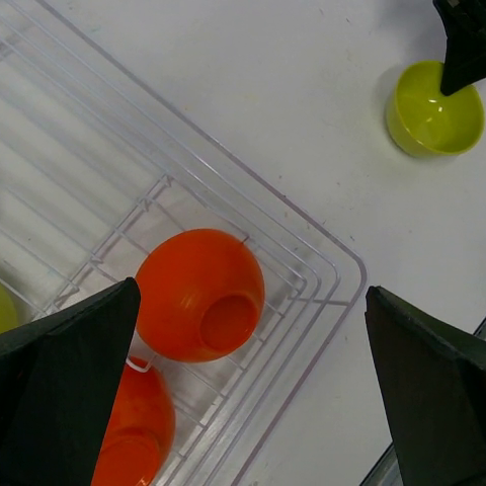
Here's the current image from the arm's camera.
fingertips to the dish rack at <93, 171>:
29 cm.
L/R offset from the gripper to the lime green bowl at <431, 124>:
Right: 20 cm.
the lime green bowl at <431, 124> depth along approach from the fingertips:
34 cm.
